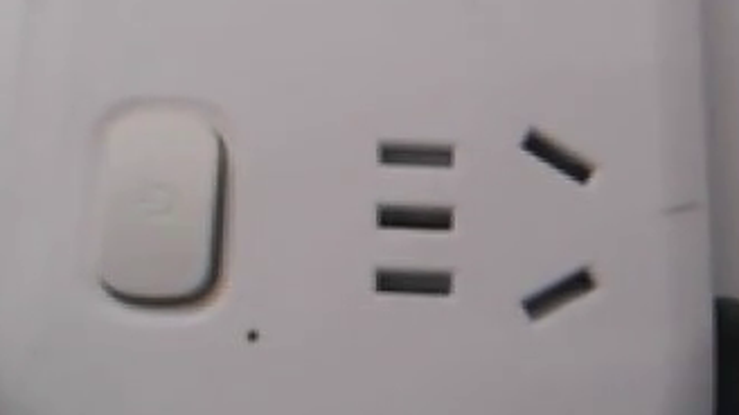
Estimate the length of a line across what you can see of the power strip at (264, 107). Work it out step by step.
True span ≈ 6.7 cm
Endpoints: (21, 107), (699, 107)
Span in the image = 699 - 21 = 678 px
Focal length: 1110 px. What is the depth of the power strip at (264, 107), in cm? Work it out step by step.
Depth = focal length · true span / span in the image = 1110 · 6.7 / 678 = 11.0 cm
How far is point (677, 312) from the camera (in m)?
0.104
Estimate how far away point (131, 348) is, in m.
0.100
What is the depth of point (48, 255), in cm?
10.2
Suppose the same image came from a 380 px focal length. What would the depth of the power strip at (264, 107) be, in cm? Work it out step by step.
Depth = focal length · true span / span in the image = 380 · 6.7 / 678 = 3.8 cm
